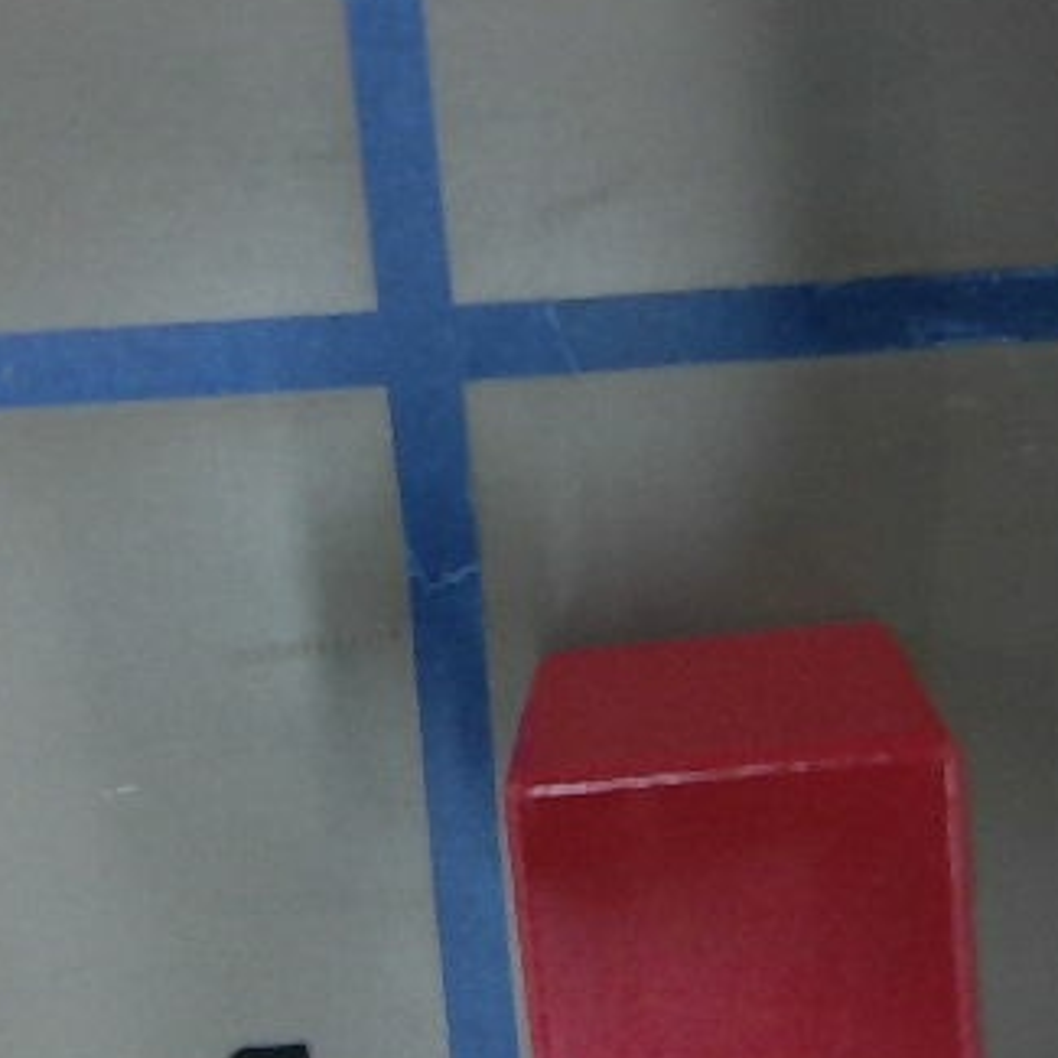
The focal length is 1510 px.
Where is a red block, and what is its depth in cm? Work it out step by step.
Position in the image: (737, 808)
Edge pixels: (524, 923), (967, 881)
Span in the image = sqrt((967 - 524)**2 + (923 - 881)**2) = 445 px
True span ~ 4.7 cm
Depth = focal length * true span / span in the image = 1510 * 4.7 / 445 = 15.9 cm
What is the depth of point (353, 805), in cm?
21.1
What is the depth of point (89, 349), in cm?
19.8
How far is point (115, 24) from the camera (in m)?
0.191
